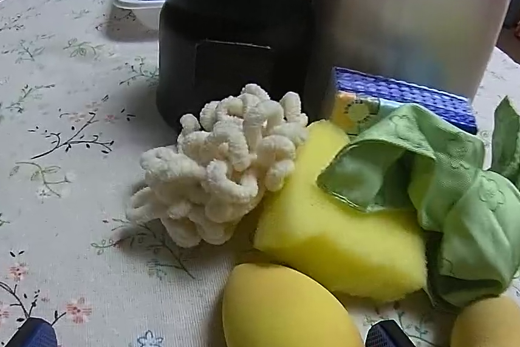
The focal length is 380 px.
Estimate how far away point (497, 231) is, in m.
0.111
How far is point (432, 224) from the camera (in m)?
0.127
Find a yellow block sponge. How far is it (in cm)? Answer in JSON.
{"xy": [334, 230], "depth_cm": 11.8}
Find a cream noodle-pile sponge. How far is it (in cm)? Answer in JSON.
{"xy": [218, 169], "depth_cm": 11.7}
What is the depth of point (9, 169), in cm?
17.9
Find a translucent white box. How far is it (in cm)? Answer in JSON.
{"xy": [413, 5], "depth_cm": 12.9}
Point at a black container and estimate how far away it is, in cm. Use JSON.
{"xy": [237, 11], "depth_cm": 14.3}
